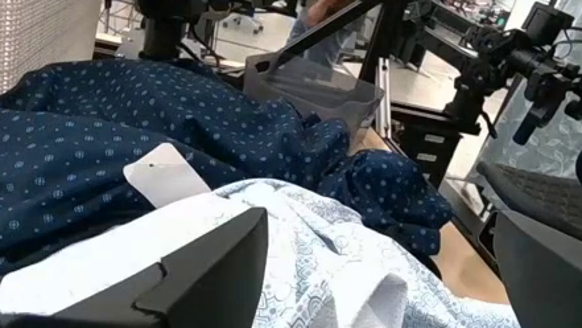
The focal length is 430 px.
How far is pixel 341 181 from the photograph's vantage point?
0.393 m

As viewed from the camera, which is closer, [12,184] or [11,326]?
[11,326]

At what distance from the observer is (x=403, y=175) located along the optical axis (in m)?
0.406

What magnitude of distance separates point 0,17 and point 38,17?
0.097 metres

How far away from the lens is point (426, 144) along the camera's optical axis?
1049 millimetres

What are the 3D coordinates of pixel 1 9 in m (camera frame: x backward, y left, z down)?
(-0.345, 0.214, -0.115)

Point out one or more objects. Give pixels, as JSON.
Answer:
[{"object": "pale blue cloth", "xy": [355, 316]}]

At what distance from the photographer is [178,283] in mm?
69

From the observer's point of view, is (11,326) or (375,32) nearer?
(11,326)

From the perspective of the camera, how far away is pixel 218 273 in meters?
0.077

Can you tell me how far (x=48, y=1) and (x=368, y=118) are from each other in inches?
17.93

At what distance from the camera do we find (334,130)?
0.428m

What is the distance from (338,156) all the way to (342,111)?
22.3 cm

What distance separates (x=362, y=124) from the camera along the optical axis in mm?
682

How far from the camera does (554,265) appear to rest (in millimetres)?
75

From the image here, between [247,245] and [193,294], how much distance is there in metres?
0.023

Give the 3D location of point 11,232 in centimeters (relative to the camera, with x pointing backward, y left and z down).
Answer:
(-25.5, 15.3, 3.7)

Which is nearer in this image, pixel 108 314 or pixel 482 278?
pixel 108 314
